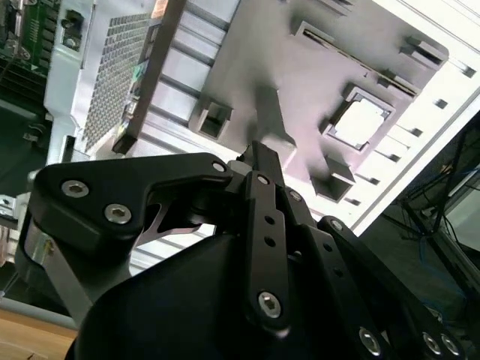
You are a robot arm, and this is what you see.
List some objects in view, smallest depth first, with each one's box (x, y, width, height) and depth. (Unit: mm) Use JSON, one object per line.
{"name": "perforated metal server chassis", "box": [44, 0, 112, 164], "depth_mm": 188}
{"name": "green circuit board", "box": [0, 0, 61, 77], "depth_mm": 289}
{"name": "gray square chip holder", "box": [201, 0, 247, 202], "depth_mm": 322}

